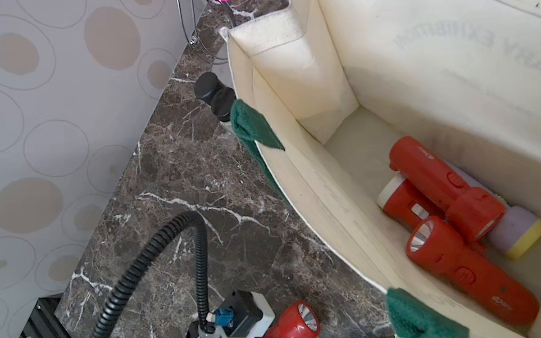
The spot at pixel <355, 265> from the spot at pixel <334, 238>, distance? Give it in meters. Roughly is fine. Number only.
0.02
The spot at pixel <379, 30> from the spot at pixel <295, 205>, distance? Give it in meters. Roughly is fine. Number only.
0.20
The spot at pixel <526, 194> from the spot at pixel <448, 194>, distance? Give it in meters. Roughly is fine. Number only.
0.07
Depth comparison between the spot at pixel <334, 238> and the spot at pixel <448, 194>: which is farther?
spot at pixel <448, 194>
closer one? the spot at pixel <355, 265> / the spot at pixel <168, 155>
spot at pixel <355, 265>
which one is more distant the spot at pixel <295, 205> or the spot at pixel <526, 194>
spot at pixel <526, 194>
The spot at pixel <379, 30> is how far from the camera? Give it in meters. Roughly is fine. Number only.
0.29
